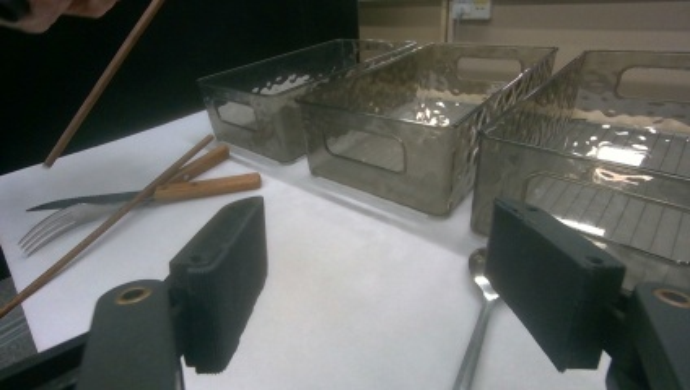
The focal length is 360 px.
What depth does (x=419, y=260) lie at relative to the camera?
0.24 meters

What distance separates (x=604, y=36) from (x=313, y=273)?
141.3cm

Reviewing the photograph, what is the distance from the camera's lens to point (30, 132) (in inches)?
33.42

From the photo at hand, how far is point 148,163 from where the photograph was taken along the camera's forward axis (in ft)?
1.38

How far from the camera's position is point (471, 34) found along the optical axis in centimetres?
147.8

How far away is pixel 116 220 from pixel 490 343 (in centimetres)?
30.5

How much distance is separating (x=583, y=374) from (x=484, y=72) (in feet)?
1.26

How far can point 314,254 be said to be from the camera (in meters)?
0.26

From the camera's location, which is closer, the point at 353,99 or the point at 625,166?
the point at 625,166

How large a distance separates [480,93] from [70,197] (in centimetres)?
49.4

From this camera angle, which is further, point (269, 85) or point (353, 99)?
point (269, 85)

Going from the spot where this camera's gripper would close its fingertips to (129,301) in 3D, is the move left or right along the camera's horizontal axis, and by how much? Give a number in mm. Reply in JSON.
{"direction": "left", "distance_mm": 47}

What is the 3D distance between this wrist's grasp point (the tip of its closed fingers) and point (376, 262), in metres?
0.14

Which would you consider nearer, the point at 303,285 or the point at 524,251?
the point at 524,251

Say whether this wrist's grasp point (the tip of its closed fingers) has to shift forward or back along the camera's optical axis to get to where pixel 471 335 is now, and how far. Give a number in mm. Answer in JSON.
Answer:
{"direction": "forward", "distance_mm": 77}

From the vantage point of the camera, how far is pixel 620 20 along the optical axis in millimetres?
1129

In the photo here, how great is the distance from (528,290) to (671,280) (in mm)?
155

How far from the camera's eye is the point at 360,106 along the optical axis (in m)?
0.40

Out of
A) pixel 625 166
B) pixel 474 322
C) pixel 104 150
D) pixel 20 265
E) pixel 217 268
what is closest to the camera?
pixel 217 268

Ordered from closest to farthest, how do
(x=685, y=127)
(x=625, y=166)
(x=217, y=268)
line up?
(x=217, y=268), (x=625, y=166), (x=685, y=127)

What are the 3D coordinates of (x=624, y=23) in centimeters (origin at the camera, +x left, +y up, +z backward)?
(-89.7, 55.1, -112.7)

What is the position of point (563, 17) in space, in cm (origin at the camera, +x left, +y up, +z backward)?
(-76.8, 62.3, -122.6)

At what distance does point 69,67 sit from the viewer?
32.97 inches

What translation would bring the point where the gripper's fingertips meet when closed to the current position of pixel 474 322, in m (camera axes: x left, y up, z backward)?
(-0.063, -0.064, -0.083)

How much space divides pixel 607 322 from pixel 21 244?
1.320ft

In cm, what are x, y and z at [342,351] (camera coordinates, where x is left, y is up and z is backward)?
(0.1, -8.4, -18.8)

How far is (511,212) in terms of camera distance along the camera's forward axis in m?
0.09
